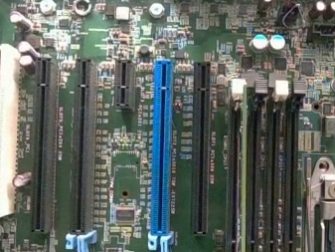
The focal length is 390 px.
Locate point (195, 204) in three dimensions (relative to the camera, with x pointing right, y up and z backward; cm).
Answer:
(1.5, -4.1, -20.4)

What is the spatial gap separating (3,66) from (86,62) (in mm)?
41

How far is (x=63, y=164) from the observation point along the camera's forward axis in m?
0.216

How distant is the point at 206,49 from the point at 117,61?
4.8 centimetres

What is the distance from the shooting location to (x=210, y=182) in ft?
0.686

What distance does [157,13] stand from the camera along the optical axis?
8.56 inches

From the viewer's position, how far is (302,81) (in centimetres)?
20.9

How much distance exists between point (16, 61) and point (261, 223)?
154mm

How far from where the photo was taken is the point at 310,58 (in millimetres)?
209

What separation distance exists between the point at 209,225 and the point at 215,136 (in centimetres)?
4.8

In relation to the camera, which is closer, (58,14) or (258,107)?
(258,107)

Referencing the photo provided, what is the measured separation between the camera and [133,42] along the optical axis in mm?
218

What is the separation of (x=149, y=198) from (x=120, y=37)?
8.8cm

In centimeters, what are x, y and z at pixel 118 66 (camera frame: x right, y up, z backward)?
(-2.5, 3.1, -21.0)

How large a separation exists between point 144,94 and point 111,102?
1.8 cm

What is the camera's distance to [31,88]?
0.724ft

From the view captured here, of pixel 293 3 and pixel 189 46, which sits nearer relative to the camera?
pixel 293 3

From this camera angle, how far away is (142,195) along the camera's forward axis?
0.212m

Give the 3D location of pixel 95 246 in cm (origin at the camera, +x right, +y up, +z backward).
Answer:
(-3.7, -6.4, -21.2)

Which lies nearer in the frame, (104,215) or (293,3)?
(293,3)

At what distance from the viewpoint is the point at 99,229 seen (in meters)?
0.213
